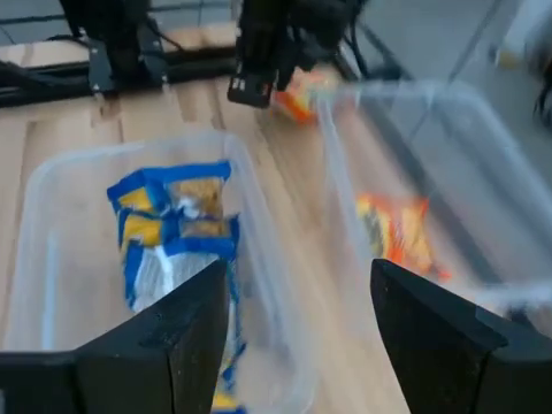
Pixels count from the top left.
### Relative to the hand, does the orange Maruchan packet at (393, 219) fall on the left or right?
Right

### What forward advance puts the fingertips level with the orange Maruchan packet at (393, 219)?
0.311 m

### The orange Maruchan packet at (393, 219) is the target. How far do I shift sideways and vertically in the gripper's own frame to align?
Right by 0.134 m and down by 0.108 m

